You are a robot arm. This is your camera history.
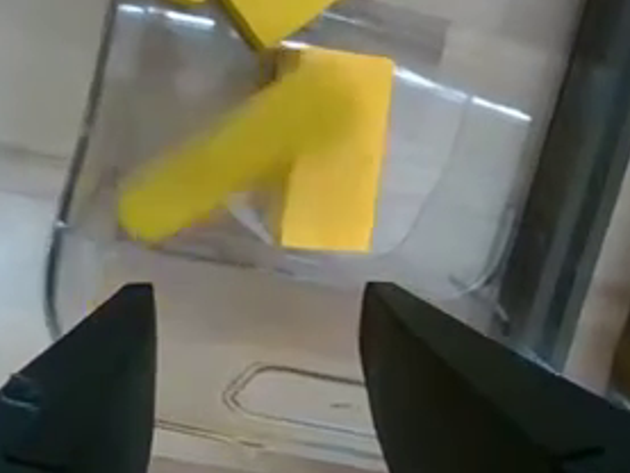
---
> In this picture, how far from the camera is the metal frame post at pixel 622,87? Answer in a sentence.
The range from the camera to the metal frame post at pixel 622,87 is 27.3 cm.
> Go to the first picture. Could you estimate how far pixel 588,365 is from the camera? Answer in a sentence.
From the lens, pixel 588,365 is about 30.2 cm away.
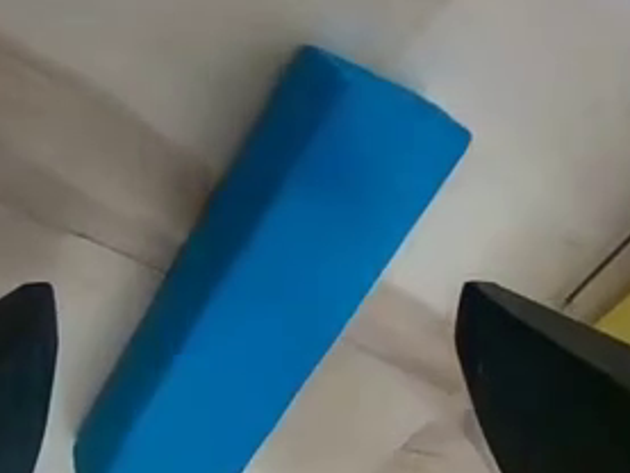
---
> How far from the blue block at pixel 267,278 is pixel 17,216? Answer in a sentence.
The vector from pixel 17,216 to the blue block at pixel 267,278 has a length of 4.2 cm.
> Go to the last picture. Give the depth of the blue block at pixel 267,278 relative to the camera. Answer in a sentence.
The estimated depth of the blue block at pixel 267,278 from the camera is 12.3 cm.
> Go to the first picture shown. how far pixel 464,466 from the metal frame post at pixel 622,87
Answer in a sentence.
The 3D distance between pixel 464,466 and the metal frame post at pixel 622,87 comes to 22.7 cm.
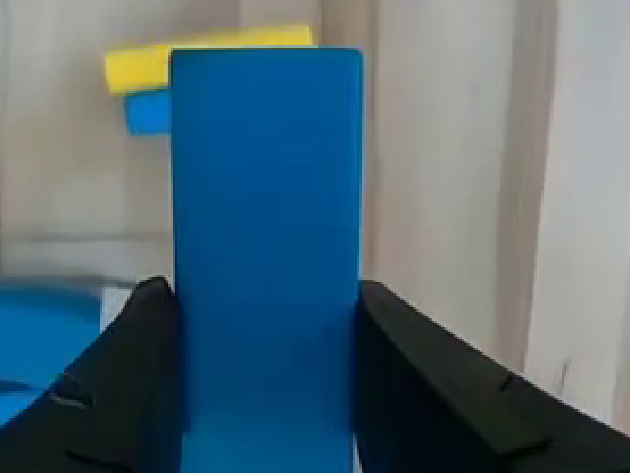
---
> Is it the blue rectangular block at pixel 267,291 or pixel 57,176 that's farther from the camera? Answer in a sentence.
Between pixel 57,176 and the blue rectangular block at pixel 267,291, the one that lies farther from the camera is pixel 57,176.
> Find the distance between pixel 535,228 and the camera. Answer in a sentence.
Relative to the camera, pixel 535,228 sits at a depth of 33.1 cm.
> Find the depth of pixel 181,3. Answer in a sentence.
Pixel 181,3 sits 27.7 cm from the camera.
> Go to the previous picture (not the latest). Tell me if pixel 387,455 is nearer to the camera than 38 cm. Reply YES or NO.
YES.
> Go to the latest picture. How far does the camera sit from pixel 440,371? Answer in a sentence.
Seen from the camera, pixel 440,371 lies at a depth of 7.9 cm.
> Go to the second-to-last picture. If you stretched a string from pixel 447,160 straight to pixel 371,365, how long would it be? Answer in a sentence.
The estimated distance from pixel 371,365 to pixel 447,160 is 6.2 cm.
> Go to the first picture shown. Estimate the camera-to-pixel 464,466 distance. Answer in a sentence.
Pixel 464,466 appears at a camera distance of 8.0 cm.
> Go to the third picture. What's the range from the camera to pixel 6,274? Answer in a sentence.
Pixel 6,274 has a depth from the camera of 28.4 cm.
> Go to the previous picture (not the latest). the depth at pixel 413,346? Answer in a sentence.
Looking through the camera, pixel 413,346 is about 17.3 cm away.
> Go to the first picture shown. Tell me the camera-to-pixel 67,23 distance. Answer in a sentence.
The z-distance from the camera to pixel 67,23 is 22.9 cm.
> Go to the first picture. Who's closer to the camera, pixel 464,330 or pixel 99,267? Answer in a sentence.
From the camera's viewpoint, the closer of pixel 464,330 and pixel 99,267 is pixel 464,330.
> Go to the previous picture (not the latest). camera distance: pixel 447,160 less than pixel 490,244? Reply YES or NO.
YES.
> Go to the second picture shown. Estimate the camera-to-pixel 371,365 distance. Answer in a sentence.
Pixel 371,365 lies at roughly 17.0 cm from the camera.
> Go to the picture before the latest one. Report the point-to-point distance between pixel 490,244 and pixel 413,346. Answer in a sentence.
The actual distance between pixel 490,244 and pixel 413,346 is close to 2.9 cm.
